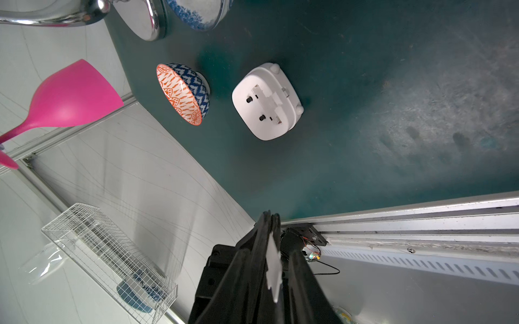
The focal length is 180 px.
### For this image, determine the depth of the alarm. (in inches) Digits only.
9.5

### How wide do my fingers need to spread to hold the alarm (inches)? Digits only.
3.4

